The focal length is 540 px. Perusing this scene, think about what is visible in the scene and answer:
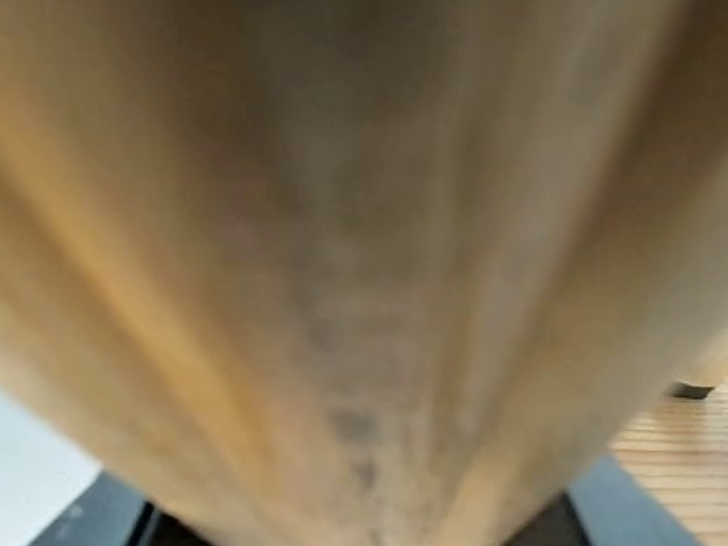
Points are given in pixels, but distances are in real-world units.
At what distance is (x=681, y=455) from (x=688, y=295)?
0.587ft

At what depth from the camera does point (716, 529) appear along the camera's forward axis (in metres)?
0.17

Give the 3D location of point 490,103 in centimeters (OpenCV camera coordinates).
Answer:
(1.0, -1.3, 4.3)

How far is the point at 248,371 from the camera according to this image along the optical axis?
4.9 cm

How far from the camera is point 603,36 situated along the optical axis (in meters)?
0.04

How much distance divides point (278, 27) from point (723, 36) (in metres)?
0.03

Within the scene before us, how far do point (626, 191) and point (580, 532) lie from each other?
38 millimetres

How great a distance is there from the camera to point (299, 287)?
0.05 m

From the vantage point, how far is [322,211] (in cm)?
4.5

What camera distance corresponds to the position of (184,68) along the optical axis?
0.04 m

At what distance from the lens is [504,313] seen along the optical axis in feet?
0.15

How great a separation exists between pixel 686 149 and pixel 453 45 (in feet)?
0.06

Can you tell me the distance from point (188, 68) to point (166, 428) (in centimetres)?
3.1

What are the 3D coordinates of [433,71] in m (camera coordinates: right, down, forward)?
(0.005, -0.015, 0.043)

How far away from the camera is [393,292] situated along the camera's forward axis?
0.05 metres

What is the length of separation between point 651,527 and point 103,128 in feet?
0.21

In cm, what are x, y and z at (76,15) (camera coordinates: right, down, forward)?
(-2.0, -1.8, 4.2)

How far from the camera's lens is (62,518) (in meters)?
0.06
